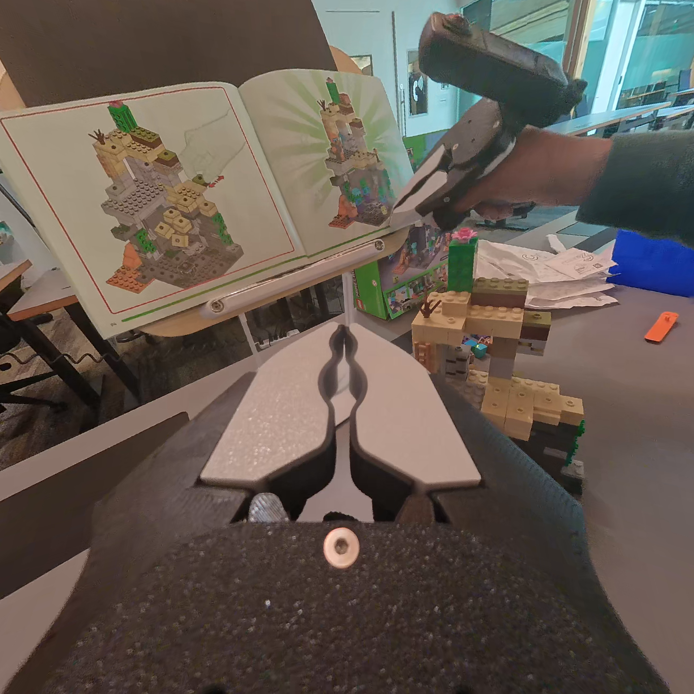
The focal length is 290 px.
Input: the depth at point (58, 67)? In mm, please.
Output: 227 millimeters
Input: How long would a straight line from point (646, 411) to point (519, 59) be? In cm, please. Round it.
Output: 34 centimeters
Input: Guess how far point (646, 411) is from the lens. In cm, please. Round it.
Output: 30 centimeters
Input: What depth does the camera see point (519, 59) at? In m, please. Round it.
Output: 0.21 meters
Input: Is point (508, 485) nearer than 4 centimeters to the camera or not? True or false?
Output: false
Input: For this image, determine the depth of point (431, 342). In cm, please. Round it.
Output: 20 centimeters
